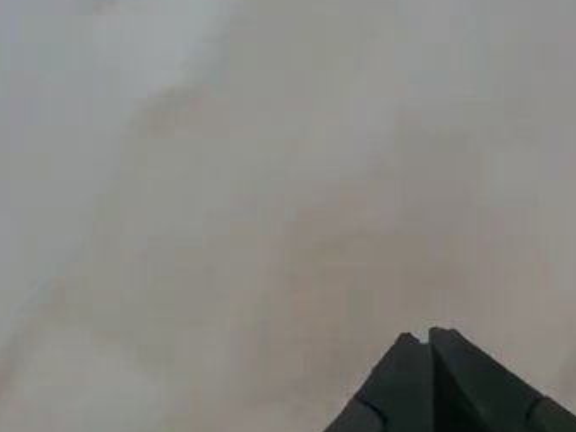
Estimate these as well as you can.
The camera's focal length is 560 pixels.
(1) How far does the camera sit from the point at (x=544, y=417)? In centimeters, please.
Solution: about 6.4 cm
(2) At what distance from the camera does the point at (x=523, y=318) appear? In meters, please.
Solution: about 0.221 m
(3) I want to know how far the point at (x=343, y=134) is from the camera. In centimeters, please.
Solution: about 22.1 cm
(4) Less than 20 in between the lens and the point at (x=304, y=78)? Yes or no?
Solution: yes
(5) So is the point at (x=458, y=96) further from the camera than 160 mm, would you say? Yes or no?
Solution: yes
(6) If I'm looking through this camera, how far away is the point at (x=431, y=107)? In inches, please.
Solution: about 8.7 in
